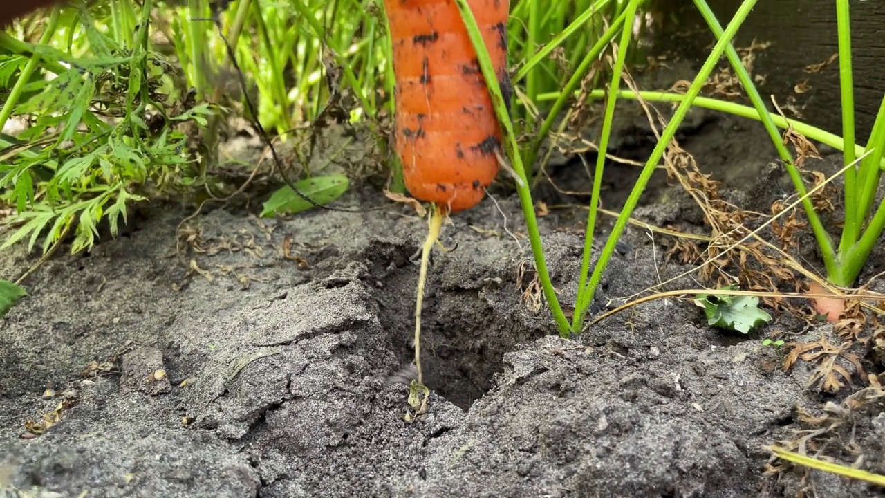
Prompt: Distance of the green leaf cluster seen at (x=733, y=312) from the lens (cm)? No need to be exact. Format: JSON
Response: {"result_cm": 26}

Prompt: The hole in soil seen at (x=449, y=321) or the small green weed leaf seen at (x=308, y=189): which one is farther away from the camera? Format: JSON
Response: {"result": "small green weed leaf"}

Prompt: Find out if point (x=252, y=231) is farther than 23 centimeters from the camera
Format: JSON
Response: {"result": true}

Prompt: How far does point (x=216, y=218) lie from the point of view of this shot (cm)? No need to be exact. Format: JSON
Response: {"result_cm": 34}

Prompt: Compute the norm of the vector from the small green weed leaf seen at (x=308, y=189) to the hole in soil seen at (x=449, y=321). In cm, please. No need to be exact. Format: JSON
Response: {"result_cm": 9}

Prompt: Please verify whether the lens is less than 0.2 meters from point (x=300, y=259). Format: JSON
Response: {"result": false}

